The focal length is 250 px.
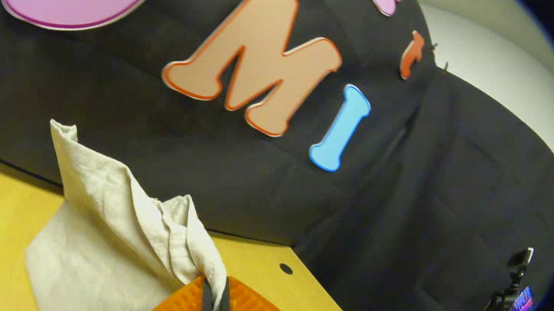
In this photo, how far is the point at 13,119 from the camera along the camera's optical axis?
215mm

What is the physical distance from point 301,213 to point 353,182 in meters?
0.22

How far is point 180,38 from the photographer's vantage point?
30.8 cm

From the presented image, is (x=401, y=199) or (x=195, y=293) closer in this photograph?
(x=195, y=293)

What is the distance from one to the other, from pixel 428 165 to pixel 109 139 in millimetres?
1113

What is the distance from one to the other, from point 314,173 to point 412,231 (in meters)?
0.56

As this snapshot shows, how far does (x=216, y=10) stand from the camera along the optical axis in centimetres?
30.8

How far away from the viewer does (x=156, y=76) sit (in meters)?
0.32

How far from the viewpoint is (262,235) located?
0.70 metres

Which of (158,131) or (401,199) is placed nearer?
(158,131)

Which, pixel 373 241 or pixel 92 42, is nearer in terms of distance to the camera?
pixel 92 42

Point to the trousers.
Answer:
(105, 252)

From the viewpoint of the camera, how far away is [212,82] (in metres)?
0.38

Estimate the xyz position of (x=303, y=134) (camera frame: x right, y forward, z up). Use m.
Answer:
(0.062, 0.560, 0.054)

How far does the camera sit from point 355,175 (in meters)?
0.78

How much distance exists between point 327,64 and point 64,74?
48.5cm

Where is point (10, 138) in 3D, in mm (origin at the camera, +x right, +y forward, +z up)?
(-436, 224, 47)

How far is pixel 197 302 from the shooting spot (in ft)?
0.32
